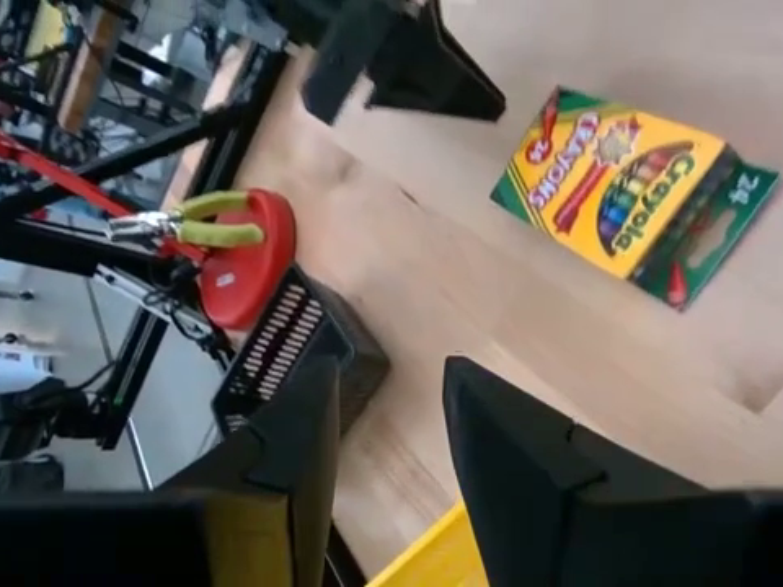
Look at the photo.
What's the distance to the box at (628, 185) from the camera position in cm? About 25 centimeters.
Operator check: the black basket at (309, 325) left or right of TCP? Left.
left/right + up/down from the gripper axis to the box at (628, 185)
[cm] 12 centimeters right; 2 centimeters up.
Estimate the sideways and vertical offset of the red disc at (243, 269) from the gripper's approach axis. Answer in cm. 11 centimeters left; 11 centimeters down.
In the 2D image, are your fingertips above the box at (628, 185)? No.
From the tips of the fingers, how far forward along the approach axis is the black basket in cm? About 30 centimeters.
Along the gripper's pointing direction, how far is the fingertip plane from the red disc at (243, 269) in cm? About 39 centimeters.
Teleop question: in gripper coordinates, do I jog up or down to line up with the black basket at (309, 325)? Down.
